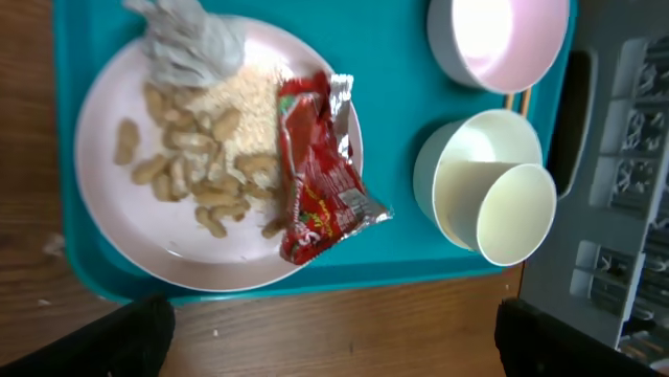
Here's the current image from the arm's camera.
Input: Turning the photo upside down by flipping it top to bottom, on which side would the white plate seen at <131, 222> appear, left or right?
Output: Left.
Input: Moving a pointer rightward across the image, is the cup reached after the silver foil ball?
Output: Yes.
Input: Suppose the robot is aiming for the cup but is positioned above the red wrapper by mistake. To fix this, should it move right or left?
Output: Right.
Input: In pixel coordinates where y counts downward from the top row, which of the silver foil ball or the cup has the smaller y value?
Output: The silver foil ball.
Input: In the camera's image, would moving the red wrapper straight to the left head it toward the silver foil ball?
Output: Yes.
